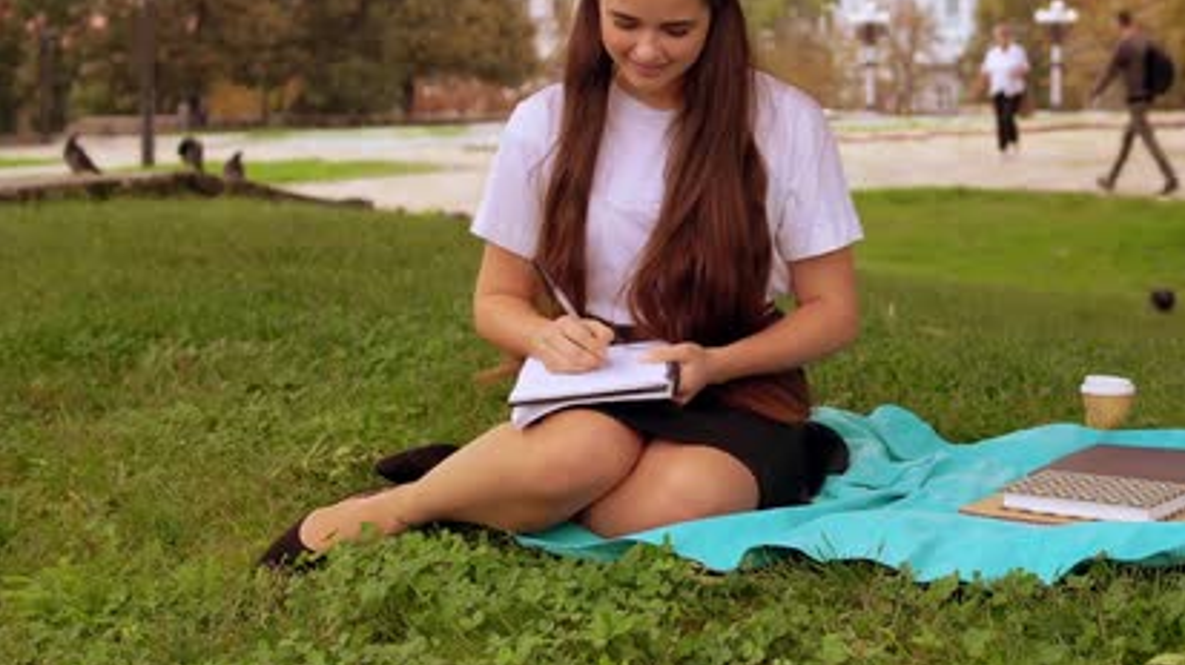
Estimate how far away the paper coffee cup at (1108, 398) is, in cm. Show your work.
Edges: (1079, 392), (1136, 392)
Actual size ≈ 13.5 cm
Size in pixels = 1136 - 1079 = 57 px
Focal length ≈ 1890 px
Depth = focal length * actual size / size in pixels = 1890 * 13.5 / 57 = 447.6 cm
